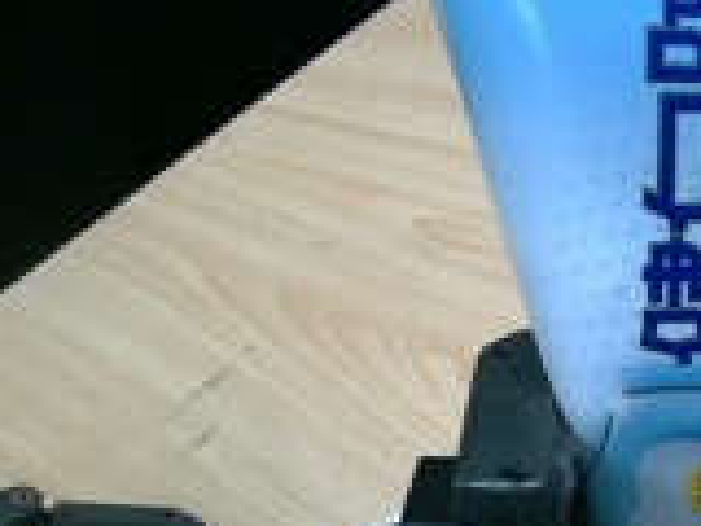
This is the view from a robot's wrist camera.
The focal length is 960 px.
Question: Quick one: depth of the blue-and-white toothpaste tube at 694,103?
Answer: Looks like 71 millimeters.

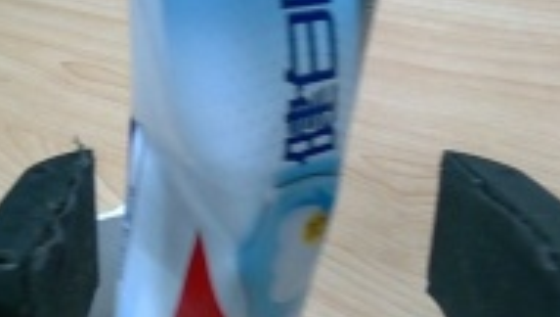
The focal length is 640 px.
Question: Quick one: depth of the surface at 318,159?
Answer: Looks like 85 millimeters.

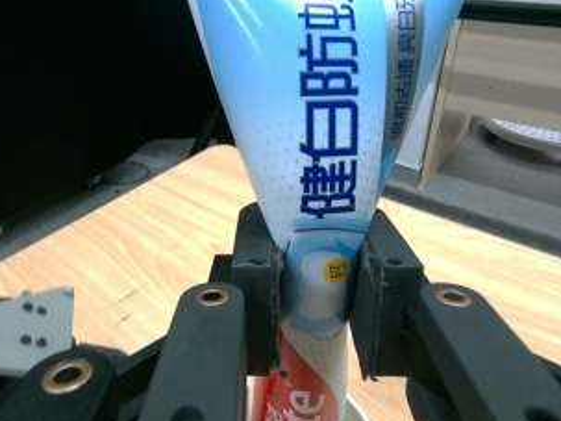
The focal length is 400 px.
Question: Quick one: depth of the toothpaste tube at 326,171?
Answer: Looks like 76 millimeters.

